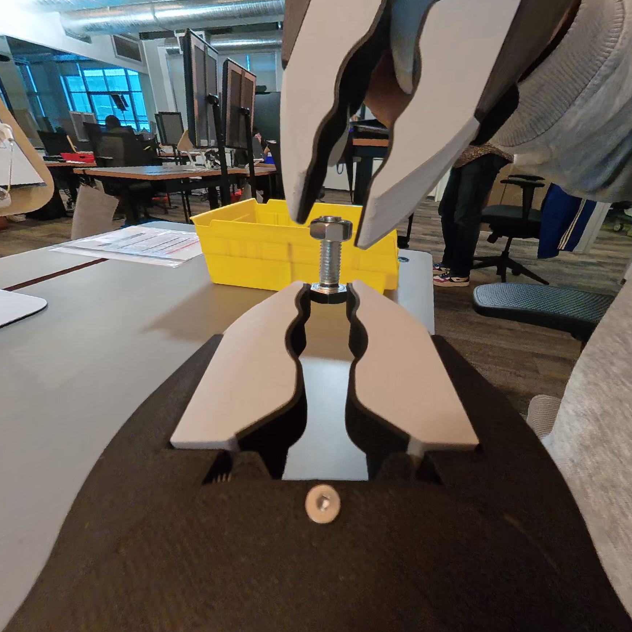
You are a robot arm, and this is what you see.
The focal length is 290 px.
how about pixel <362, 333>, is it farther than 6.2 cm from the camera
Yes
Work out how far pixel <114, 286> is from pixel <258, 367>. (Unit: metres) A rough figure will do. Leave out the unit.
0.47
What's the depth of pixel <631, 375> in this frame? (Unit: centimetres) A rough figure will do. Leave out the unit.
17
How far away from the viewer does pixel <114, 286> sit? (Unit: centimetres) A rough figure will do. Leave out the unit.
46
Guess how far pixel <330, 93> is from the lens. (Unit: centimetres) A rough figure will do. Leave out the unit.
10
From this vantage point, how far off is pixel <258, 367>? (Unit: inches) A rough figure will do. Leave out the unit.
3
